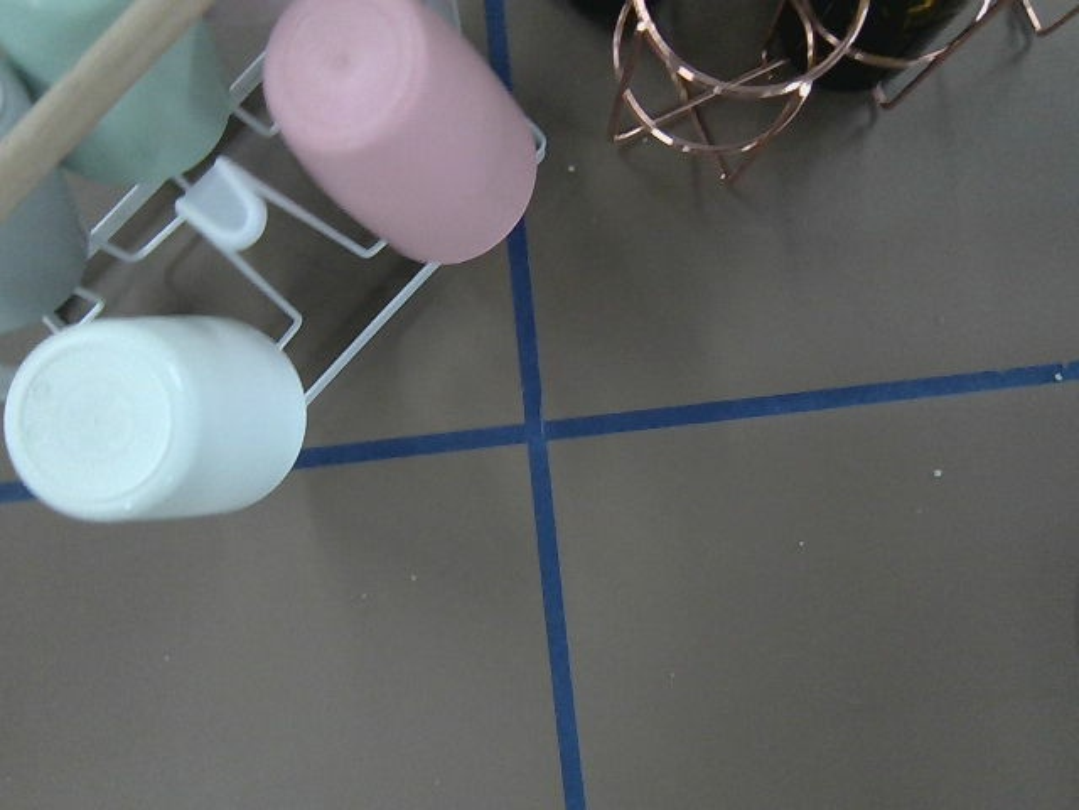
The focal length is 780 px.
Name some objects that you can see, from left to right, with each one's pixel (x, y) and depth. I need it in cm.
grey cup: [42, 242], 28.7 cm
wooden stick: [61, 120], 21.8 cm
white cup: [167, 415], 22.8 cm
green cup: [176, 115], 28.7 cm
white wire dish rack: [226, 205], 23.2 cm
pink cup: [386, 107], 23.2 cm
copper wire rack: [678, 124], 39.1 cm

